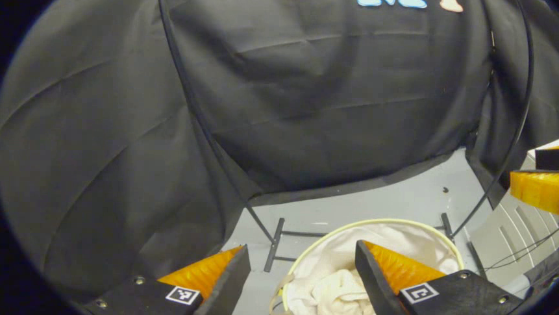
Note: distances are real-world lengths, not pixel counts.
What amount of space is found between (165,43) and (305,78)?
0.65m

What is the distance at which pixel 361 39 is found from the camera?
644 mm

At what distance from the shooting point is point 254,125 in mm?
915

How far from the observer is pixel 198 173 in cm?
91.9

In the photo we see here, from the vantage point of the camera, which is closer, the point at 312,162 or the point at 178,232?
the point at 178,232

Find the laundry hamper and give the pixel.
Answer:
(304,260)

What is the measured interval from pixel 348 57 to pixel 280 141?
1.710ft

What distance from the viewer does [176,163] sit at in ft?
2.64

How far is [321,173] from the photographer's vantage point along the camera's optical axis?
107.4 cm

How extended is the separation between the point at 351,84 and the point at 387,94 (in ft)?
0.57

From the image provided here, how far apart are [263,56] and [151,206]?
2.682 feet

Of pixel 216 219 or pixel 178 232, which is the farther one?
pixel 216 219

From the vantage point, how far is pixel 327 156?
1.00 metres

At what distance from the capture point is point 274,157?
40.59 inches

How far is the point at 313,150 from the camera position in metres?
0.98

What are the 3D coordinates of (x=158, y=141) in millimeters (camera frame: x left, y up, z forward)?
(481, 63, 722)

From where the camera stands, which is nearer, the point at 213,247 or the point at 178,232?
the point at 178,232

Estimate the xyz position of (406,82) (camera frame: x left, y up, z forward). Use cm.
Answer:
(-53.9, 36.6, 71.5)
